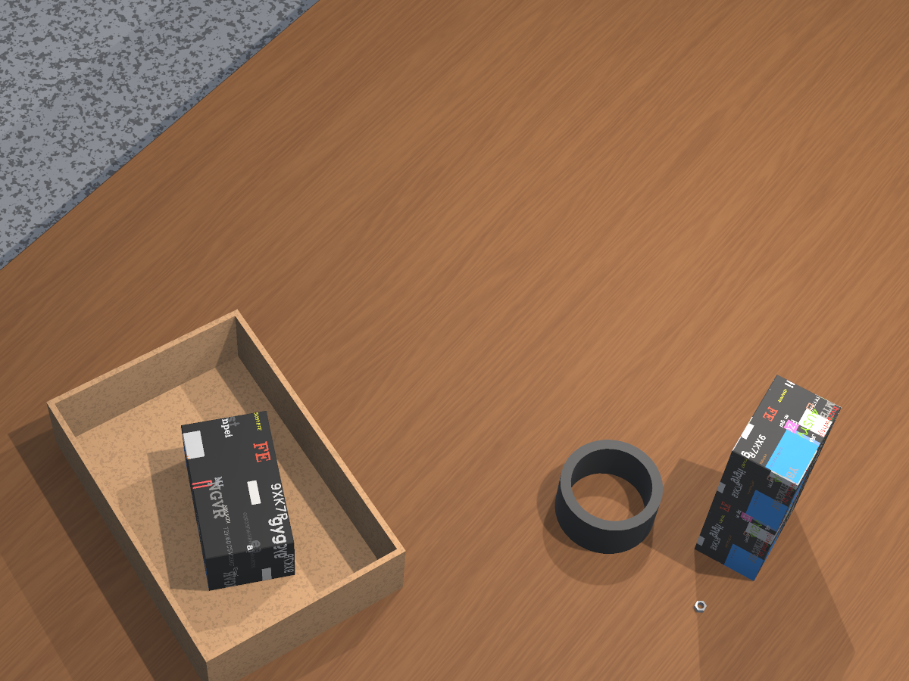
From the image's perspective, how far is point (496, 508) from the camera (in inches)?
67.74

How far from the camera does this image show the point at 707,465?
5.775 feet

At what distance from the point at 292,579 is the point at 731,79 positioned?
2.555 feet

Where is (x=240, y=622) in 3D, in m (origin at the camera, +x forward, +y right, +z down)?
(1.639, -0.193, 0.254)

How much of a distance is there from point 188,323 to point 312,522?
0.841ft

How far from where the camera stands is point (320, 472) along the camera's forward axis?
1.720 metres

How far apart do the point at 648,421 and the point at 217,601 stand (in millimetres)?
455

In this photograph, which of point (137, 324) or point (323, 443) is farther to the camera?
point (137, 324)

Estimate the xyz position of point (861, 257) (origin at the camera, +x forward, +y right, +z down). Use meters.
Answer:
(1.908, 0.427, -0.087)

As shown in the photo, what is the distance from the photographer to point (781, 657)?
1.656 m

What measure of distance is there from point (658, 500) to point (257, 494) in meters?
0.369

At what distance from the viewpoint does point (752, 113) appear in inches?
79.02

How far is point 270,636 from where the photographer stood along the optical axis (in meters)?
1.578

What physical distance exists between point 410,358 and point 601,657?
359mm

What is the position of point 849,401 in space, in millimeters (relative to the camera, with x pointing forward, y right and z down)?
(1810, 393, 61)

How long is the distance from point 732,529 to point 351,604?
35.0 centimetres

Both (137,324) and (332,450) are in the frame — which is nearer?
(332,450)

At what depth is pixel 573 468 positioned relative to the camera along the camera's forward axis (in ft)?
5.558

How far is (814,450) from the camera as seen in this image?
1556mm

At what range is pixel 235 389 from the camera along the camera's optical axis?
1771 mm
